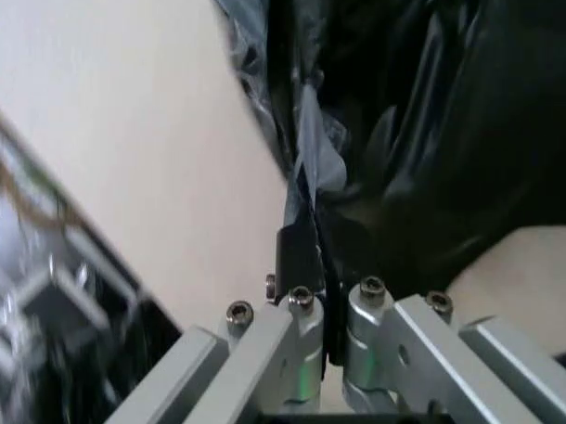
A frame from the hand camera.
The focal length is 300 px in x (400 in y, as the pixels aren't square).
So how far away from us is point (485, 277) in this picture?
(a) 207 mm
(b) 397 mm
(b)
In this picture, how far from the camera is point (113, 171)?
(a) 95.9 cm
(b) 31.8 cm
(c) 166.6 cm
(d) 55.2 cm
(d)
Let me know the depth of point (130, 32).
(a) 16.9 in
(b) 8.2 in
(a)
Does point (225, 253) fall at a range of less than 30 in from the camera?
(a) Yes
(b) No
(a)
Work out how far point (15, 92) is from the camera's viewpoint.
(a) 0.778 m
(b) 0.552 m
(b)
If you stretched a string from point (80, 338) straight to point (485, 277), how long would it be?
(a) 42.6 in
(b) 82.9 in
(a)
